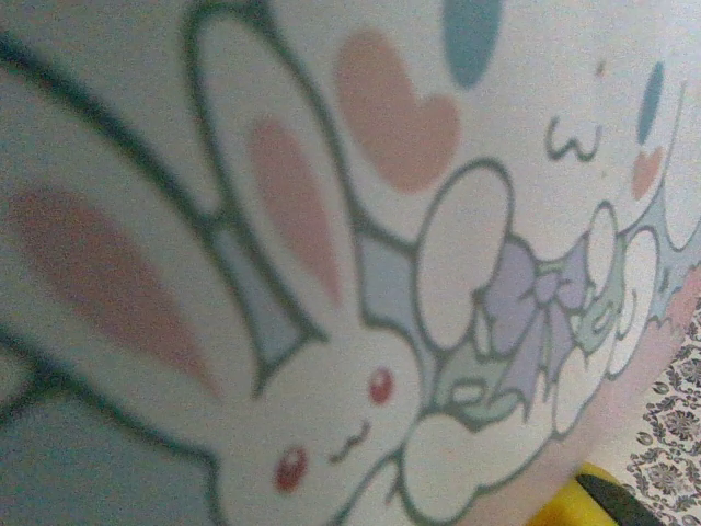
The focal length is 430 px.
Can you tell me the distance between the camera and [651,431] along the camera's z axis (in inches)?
18.47

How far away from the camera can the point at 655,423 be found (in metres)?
0.469

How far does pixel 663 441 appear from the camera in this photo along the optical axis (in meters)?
0.461

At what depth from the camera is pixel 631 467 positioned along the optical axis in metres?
0.470

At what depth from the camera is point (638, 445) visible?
1.548 feet
